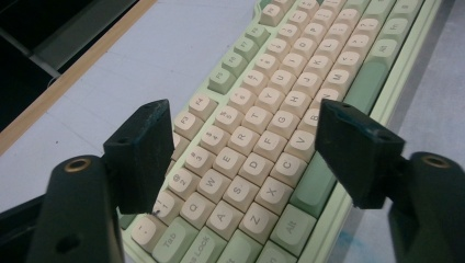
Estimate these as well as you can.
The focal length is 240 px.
Ignore everything else; how wide is the key located at (259, 221), in m? Return JSON. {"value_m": 0.017}
Depth of the key located at (259, 221) from the viewer, in m? Return JSON. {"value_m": 0.134}
How far away from the viewer does the keyboard sit, in m? Return JSON. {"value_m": 0.143}
What distance is the green spacebar from the camera at, in m? Return JSON. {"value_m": 0.136}
